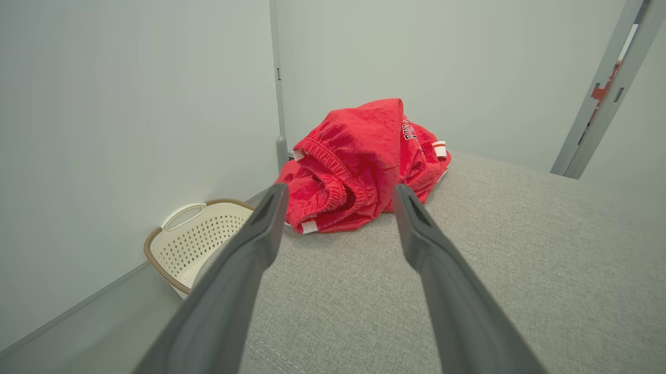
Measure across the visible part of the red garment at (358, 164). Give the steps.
True span ≈ 13.0 cm
Opposite edges: (338, 110), (378, 215)
Span in the image = sqrt((378 - 338)^2 + (215 - 110)^2) = 112 px
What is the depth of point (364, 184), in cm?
28.3
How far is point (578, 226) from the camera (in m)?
0.299
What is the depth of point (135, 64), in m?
0.455
